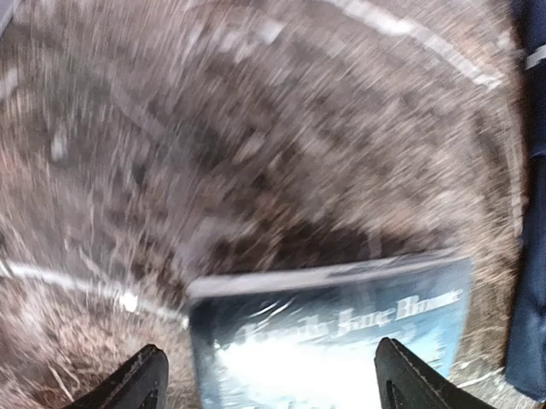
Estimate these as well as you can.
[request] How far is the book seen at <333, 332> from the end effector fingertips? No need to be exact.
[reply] 0.03 meters
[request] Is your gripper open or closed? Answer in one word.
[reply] Open
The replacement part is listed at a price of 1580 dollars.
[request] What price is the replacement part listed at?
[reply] 1580 dollars
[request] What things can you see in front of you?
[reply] A book, a dark blue item, a marbled brown surface
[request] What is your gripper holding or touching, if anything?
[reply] Nothing that can be seen
